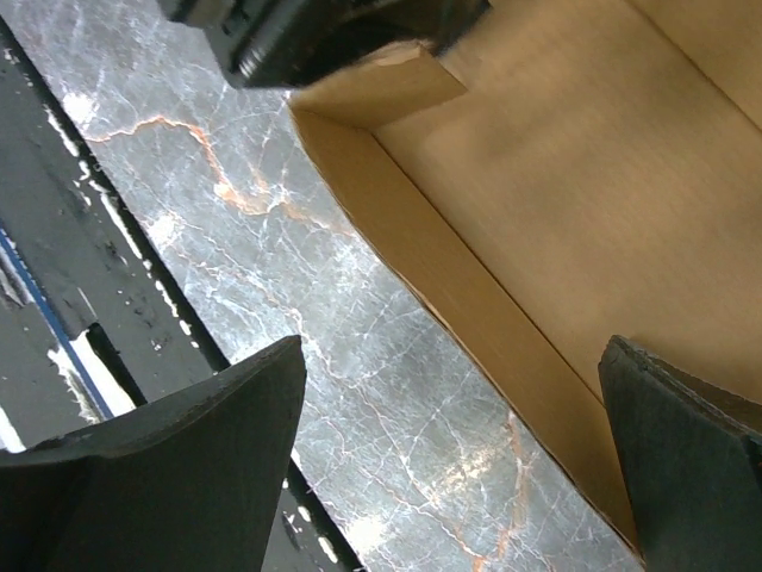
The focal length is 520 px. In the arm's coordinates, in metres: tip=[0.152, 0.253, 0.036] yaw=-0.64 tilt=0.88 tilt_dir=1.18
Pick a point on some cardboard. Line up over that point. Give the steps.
Cardboard: at (584, 201)
Going straight down, the gripper lands at: (476, 332)
Gap right in the image ≈ 0.036 m
Gap up in the image ≈ 0.043 m
Image right, in the arm's axes = (cos(yaw), sin(yaw)) = (cos(-0.64), sin(-0.64)) = (0.802, -0.597)
Image up, in the arm's axes = (-sin(yaw), cos(yaw)) = (0.597, 0.802)
Move = gap right × image right + gap up × image up = 0.036 × (0.802, -0.597) + 0.043 × (0.597, 0.802) = (0.055, 0.013) m
Goal = tip + move = (0.152, 0.253) + (0.055, 0.013) = (0.207, 0.266) m
Length of the move = √(0.055² + 0.013²) = 0.057 m
Lined up before the move (within 0.02 m)? 0.057 ≥ 0.02, so no
